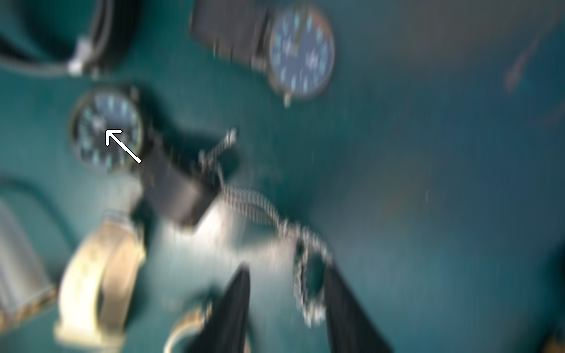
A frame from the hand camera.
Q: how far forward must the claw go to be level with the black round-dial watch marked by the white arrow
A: 3.5 cm
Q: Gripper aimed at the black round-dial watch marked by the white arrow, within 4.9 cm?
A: no
